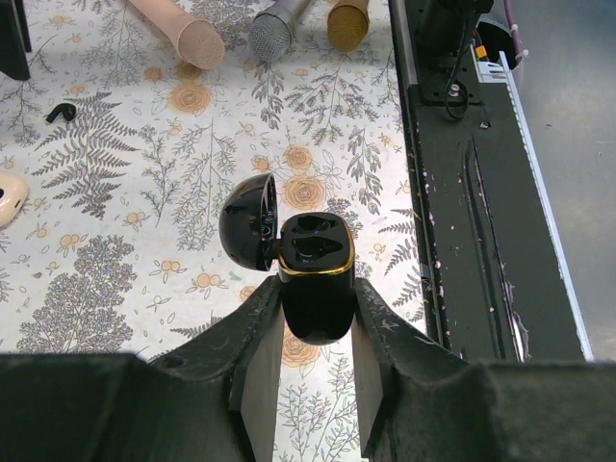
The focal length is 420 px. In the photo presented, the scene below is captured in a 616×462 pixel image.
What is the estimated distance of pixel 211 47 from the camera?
451 mm

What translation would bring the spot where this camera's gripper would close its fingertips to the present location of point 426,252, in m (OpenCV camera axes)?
(0.110, 0.000, 0.241)

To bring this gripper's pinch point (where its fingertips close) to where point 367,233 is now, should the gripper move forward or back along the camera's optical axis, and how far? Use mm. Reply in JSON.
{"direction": "forward", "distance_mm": 247}

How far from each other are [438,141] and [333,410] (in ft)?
0.96

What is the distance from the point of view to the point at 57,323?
34.9cm

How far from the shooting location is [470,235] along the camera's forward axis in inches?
15.69

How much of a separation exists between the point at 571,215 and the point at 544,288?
9.2 cm

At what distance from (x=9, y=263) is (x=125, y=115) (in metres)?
0.18

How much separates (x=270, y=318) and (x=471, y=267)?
1.053 ft

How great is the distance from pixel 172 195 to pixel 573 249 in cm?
39.4

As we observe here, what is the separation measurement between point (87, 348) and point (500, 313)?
35.4cm

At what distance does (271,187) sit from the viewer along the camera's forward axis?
0.14 metres

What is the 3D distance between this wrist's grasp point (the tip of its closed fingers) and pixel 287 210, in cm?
25.9

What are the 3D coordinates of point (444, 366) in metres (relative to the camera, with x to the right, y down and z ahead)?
(0.024, 0.024, 0.072)

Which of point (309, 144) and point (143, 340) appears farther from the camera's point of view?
point (309, 144)

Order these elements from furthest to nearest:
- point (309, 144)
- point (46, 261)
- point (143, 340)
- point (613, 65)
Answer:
point (613, 65) > point (309, 144) > point (46, 261) > point (143, 340)

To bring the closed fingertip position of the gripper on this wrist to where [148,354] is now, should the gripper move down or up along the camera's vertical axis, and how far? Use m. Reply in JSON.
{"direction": "down", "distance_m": 0.081}

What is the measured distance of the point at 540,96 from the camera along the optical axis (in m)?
0.48

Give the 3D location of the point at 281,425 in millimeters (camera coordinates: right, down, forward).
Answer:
(-21, 152, 321)

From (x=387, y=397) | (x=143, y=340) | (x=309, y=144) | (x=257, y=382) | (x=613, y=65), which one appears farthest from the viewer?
(x=613, y=65)

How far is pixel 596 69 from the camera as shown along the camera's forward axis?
0.51 meters

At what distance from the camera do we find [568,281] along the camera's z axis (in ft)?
1.24

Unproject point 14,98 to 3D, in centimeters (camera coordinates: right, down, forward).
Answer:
(-31.2, -14.1, 44.9)

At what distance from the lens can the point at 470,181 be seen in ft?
1.39

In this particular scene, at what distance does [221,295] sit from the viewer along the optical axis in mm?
365

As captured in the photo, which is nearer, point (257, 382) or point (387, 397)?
point (387, 397)
